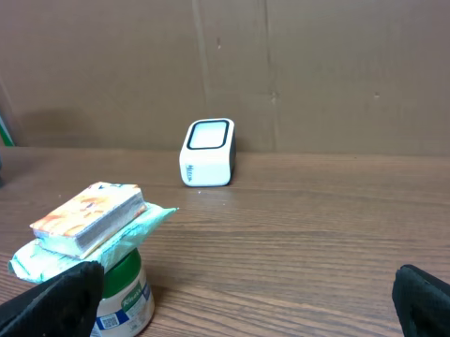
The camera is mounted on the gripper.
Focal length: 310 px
Q1. How far away from the fingertips is the teal packet? Reply in plain English.
A1. The teal packet lies roughly 21.5 centimeters from the fingertips.

